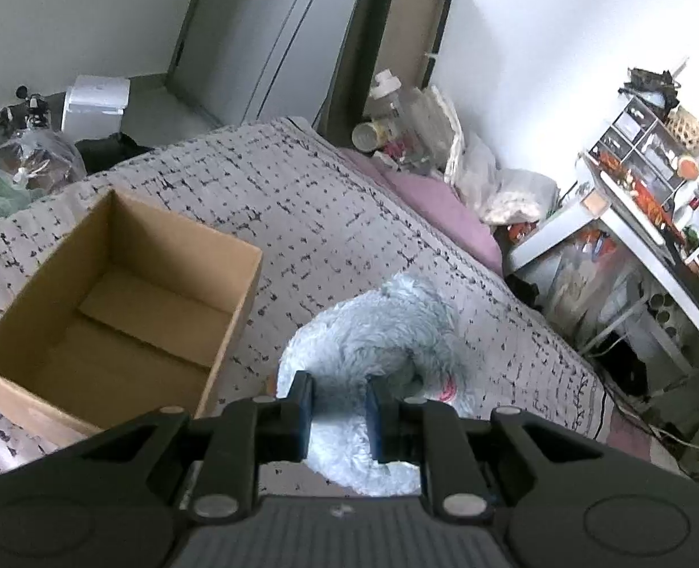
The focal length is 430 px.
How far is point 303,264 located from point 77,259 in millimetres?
259

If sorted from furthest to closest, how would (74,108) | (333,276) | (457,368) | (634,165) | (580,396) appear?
1. (74,108)
2. (634,165)
3. (580,396)
4. (333,276)
5. (457,368)

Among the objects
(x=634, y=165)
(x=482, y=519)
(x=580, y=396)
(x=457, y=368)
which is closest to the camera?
(x=482, y=519)

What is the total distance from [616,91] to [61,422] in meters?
1.116

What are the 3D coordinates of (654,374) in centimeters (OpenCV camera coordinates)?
(88.9, 26.4, 98.2)

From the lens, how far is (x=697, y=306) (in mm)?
532

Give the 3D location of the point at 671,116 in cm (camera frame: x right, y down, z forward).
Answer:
(70.2, -36.0, 66.9)

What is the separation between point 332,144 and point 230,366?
55.0 cm

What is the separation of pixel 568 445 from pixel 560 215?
25.81 inches

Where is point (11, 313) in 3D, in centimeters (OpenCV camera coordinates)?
(-21.8, 2.0, 21.0)

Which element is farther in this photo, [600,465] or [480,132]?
[480,132]

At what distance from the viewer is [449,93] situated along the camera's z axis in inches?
39.63

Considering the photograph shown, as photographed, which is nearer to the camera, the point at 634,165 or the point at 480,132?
the point at 634,165

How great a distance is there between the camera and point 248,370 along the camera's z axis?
1.214 ft

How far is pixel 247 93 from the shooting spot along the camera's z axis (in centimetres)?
130.1

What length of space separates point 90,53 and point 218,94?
498 mm

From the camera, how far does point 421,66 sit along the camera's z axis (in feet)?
3.226

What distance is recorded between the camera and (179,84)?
4.663 feet

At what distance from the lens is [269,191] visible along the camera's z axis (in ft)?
1.782

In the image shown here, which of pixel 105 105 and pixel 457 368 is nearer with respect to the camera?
pixel 457 368

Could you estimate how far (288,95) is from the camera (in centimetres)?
124.1

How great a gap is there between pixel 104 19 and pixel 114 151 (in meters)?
0.488

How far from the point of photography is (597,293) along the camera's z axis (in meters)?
0.868
